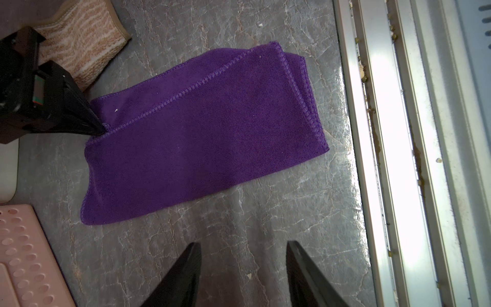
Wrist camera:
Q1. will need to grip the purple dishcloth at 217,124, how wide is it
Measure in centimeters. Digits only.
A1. 15.7

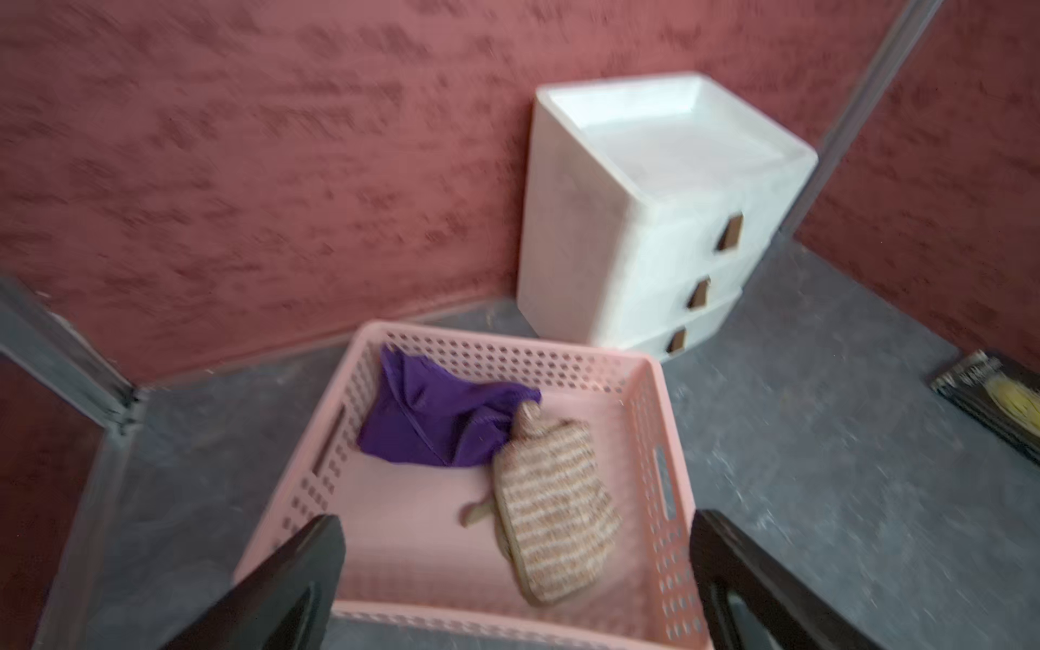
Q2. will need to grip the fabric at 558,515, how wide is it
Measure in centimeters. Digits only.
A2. 10.1

